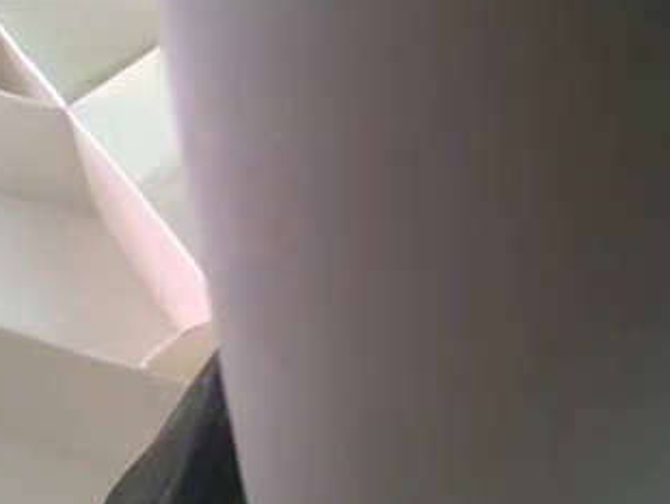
[request] The point at column 638, row 68 is how far from the point at column 645, row 466? Use cm.
[reply] 2.4cm
[request] What's the distance to the point at column 571, row 329 from the camera position? Use cm.
[reply] 4.8cm
[request] From the camera, how far is the point at column 563, row 254? Use cm.
[reply] 4.7cm
[request] Give me the range from the camera to the point at column 604, row 11. Use cm.
[reply] 4.1cm
[request] Depth reading at the point at column 154, row 481? Use cm.
[reply] 6.8cm
[request] Let me know the depth of the point at column 638, row 68. Use cm.
[reply] 4.1cm
[request] The point at column 604, row 11 from the point at column 563, row 254, distance? Use cm.
[reply] 1.3cm
